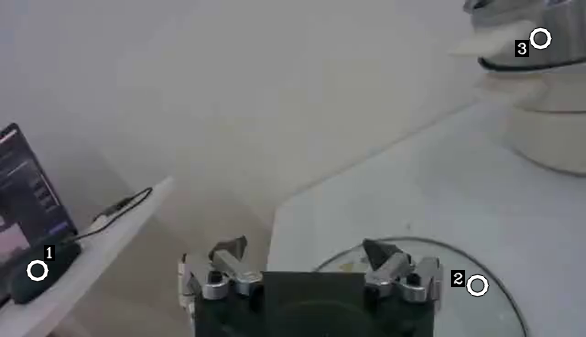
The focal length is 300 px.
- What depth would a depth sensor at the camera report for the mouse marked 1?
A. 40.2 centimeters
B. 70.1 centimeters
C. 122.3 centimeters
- A
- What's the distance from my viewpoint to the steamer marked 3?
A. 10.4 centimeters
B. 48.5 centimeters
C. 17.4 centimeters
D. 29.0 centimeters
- D
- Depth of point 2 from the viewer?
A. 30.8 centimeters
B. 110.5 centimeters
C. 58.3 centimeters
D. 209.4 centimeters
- A
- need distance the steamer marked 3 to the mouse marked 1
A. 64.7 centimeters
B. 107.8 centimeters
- A
